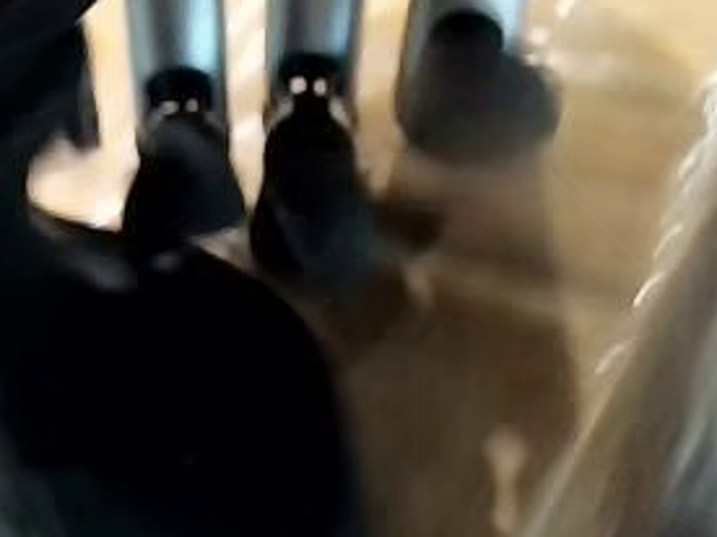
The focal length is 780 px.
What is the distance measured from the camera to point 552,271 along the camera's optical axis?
126 millimetres

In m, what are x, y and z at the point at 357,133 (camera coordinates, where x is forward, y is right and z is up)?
(0.121, 0.000, 0.021)

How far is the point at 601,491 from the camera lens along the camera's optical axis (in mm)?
138

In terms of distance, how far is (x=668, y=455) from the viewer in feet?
0.565

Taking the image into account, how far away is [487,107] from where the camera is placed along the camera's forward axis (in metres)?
0.124

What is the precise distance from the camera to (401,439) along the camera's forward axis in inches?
4.29

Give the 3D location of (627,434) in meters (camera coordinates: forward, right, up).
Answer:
(0.140, 0.041, -0.025)

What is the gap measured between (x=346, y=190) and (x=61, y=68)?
0.047 meters

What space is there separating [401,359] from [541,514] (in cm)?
3.0

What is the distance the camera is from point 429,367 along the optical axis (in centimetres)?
11.2

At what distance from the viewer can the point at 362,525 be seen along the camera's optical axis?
0.096 meters

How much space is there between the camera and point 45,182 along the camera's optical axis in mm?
126

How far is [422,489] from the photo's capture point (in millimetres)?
108

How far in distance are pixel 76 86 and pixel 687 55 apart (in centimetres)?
12.0

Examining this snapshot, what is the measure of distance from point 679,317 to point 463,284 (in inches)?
1.70

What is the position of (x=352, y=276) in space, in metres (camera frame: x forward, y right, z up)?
(0.110, -0.001, -0.001)
